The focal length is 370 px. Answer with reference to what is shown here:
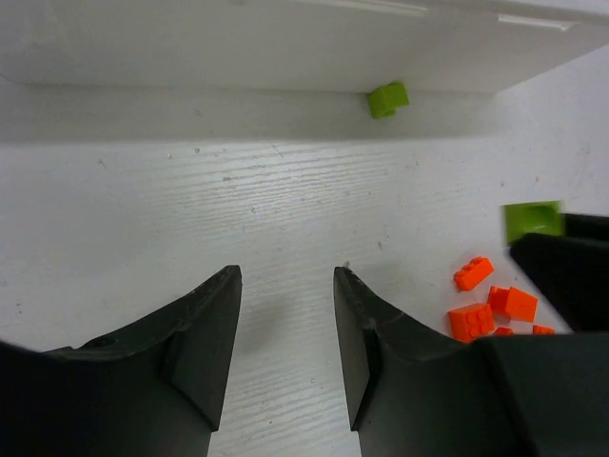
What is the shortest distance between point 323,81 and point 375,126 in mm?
44

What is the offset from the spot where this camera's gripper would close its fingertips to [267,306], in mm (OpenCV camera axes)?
(-14, 20, 39)

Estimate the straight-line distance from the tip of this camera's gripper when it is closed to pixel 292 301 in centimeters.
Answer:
4.7

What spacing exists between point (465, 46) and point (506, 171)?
4.38 inches

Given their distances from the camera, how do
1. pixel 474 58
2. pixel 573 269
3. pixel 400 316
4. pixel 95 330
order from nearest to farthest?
pixel 400 316
pixel 573 269
pixel 95 330
pixel 474 58

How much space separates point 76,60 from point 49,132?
3.8 cm

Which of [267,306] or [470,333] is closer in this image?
[267,306]

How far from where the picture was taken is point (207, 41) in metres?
0.143

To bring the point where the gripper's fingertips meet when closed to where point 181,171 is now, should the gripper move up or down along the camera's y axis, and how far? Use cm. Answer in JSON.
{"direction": "up", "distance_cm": 4.6}

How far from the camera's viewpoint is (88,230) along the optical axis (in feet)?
0.540

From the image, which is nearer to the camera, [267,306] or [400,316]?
[400,316]

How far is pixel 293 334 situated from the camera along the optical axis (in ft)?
0.627

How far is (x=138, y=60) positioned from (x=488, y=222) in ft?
0.714

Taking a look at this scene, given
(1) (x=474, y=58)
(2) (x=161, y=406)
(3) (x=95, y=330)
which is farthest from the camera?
(1) (x=474, y=58)

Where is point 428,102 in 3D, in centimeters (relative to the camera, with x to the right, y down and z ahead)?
(7.7, -8.3, 23.5)

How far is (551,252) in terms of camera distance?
120mm

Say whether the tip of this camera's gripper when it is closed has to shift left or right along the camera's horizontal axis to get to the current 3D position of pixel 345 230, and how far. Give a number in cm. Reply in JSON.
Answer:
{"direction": "right", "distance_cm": 2.7}

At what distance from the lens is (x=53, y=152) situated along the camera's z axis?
0.536ft

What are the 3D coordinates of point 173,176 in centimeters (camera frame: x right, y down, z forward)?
(-6.4, -2.8, 17.9)

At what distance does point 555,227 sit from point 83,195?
19.1 centimetres

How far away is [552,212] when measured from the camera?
0.423ft

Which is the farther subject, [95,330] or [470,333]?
[470,333]

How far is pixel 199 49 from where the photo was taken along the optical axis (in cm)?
14.7

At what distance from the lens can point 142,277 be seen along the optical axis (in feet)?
0.558

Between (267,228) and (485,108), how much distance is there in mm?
174

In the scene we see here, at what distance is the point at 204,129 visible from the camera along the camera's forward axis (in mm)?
186

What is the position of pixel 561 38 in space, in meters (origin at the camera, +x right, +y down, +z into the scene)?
(0.120, -0.092, 0.174)
